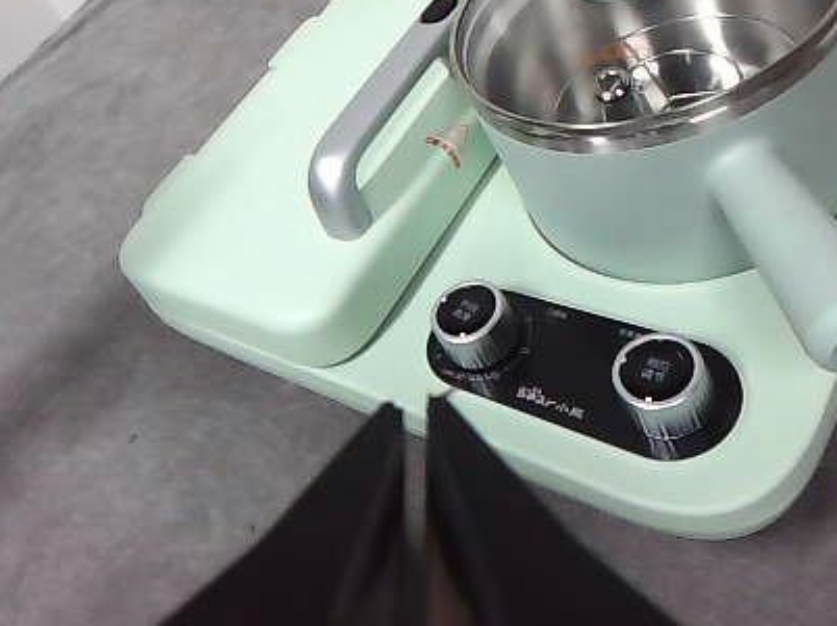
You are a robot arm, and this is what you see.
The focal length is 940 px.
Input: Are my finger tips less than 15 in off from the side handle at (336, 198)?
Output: yes
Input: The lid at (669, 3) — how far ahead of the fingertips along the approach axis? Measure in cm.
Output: About 25.5 cm.
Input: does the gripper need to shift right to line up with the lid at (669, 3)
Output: yes
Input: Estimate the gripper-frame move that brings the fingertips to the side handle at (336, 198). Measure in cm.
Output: Left by 3.3 cm, down by 7.5 cm and forward by 28.6 cm.
